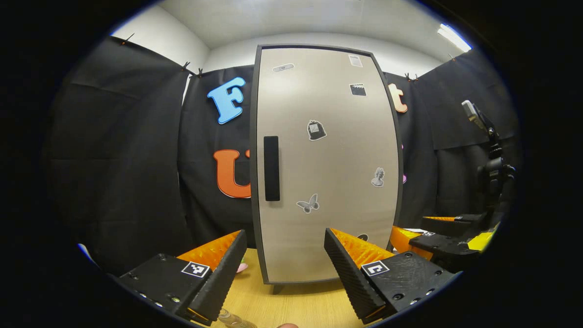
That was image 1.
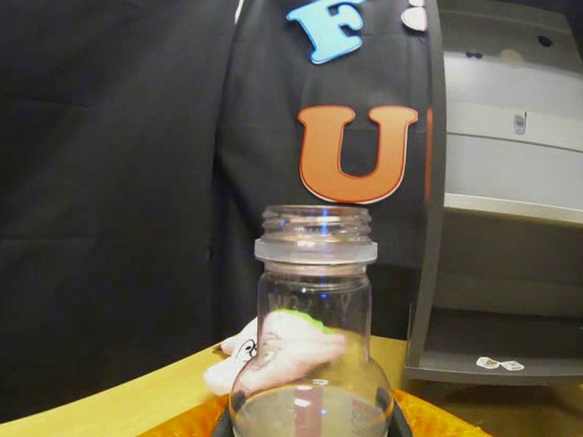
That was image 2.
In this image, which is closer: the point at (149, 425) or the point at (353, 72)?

The point at (149, 425) is the nearer one.

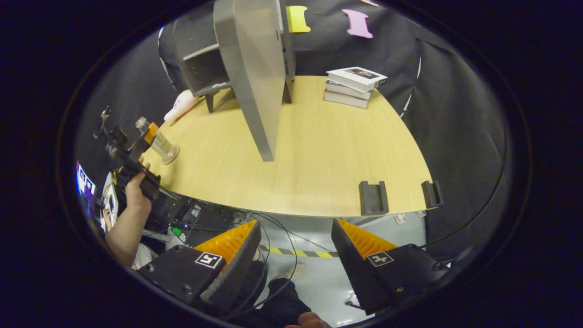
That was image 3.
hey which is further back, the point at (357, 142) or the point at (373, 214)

Farther: the point at (357, 142)

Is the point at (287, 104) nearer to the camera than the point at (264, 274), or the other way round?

I'd say the point at (287, 104).

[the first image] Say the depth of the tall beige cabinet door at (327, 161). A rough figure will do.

322 millimetres from the camera.

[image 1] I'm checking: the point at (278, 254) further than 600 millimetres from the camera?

nope

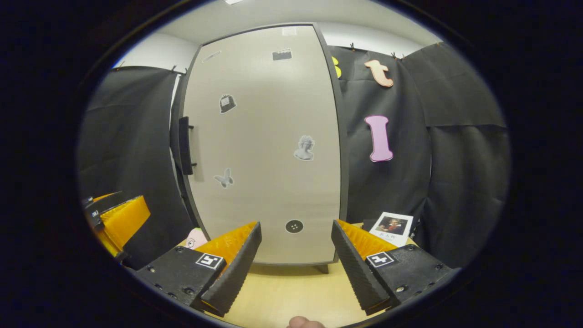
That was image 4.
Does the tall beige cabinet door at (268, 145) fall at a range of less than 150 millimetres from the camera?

nope

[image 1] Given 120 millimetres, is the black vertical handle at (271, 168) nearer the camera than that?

nope

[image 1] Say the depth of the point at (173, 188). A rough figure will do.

Around 689 millimetres.

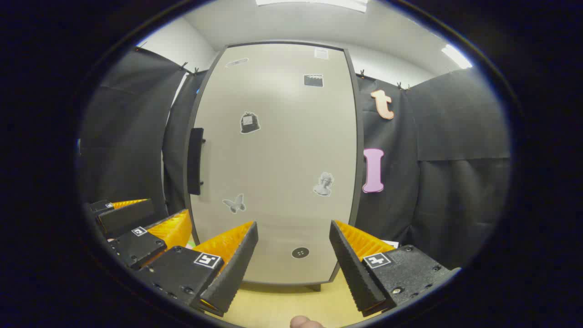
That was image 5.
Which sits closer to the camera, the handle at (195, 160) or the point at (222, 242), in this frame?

It looks like the point at (222, 242) is nearer.

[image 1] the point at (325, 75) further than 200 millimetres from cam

yep

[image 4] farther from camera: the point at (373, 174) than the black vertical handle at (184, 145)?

yep

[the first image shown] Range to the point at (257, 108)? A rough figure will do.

Somewhere near 327 millimetres.

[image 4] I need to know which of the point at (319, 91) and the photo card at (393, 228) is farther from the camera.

It's the photo card at (393, 228).

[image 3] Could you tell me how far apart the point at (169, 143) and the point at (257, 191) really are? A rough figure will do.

It comes to 408 millimetres.

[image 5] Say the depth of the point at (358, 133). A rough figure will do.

I'd say 293 millimetres.

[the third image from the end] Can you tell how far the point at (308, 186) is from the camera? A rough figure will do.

It's about 283 millimetres away.

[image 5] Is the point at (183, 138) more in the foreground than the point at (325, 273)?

nope

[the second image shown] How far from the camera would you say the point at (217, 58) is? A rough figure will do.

Somewhere near 888 millimetres.

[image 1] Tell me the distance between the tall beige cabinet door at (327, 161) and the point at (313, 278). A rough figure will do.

Somewhere around 363 millimetres.

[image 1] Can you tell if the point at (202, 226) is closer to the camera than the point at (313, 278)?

nope

